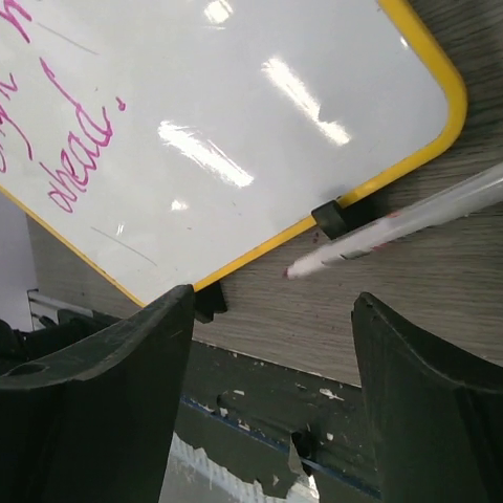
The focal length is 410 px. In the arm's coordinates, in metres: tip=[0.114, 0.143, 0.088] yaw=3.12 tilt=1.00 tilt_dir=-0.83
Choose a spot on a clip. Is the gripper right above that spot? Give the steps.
Clip: pixel (335, 218)
Where the gripper would land: (389, 265)
Gap right in the image: about -0.008 m
Gap up in the image: about 0.025 m
Image right, in the arm's axes = (cos(yaw), sin(yaw)) = (cos(3.12), sin(3.12)) = (-1.000, 0.022)
Image up, in the arm's axes = (-sin(yaw), cos(yaw)) = (-0.022, -1.000)
Move = gap right * image right + gap up * image up = -0.008 * (-1.000, 0.022) + 0.025 * (-0.022, -1.000) = (0.007, -0.025) m
Goal = tip + move = (0.114, 0.143) + (0.007, -0.025) = (0.121, 0.118) m
Length of the move = sqrt(0.007^2 + (-0.025)^2) = 0.026 m
Lined up (within 0.02 m)? 0.026 >= 0.02, so no
